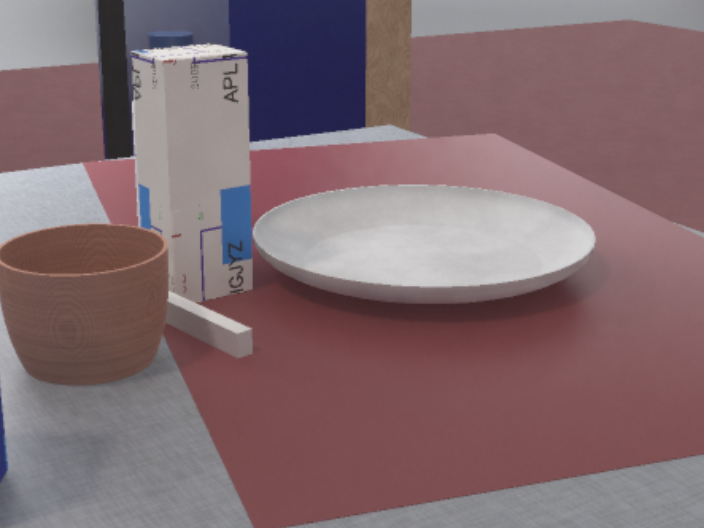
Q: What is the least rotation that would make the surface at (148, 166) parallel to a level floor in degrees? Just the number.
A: 90
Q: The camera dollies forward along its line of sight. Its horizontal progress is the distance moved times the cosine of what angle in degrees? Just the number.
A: 19
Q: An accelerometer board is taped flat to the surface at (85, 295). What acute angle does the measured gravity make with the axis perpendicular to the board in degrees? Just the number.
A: 89
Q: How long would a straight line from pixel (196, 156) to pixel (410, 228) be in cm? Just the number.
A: 22
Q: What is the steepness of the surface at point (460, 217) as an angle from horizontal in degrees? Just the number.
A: 21
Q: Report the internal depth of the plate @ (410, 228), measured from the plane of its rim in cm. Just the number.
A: 2
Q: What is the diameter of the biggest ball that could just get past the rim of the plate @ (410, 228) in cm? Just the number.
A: 23
